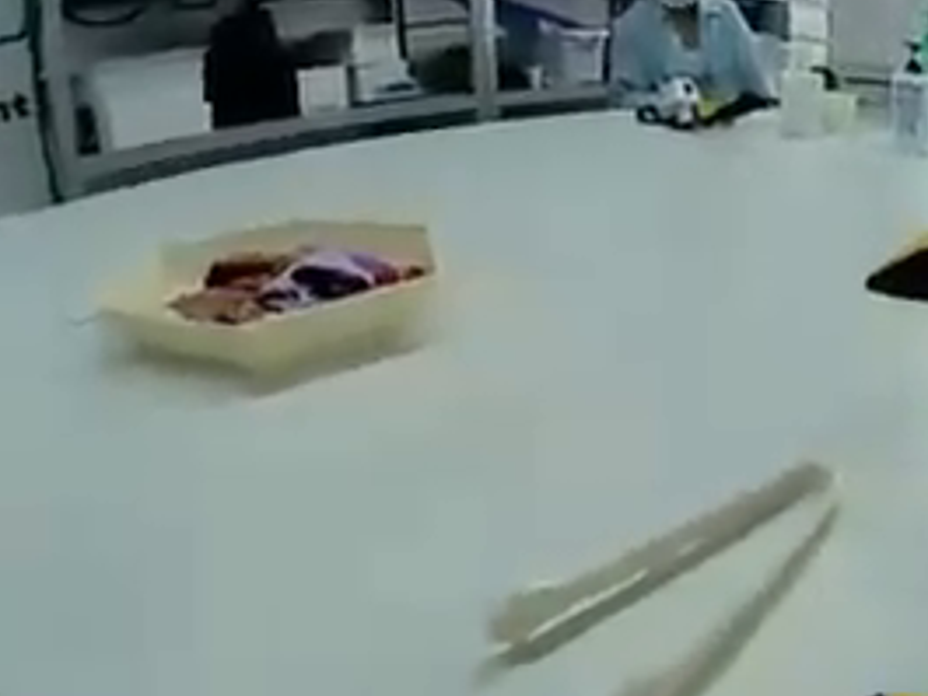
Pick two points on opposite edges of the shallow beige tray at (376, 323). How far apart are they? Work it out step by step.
Physical size ≈ 18.8 cm
Edge pixels: (113, 328), (434, 274)
Apparent size = √((434 − 113)² + (328 − 274)²) = 326 px
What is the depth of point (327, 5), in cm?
260.1
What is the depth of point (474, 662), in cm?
19.6
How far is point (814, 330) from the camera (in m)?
0.386
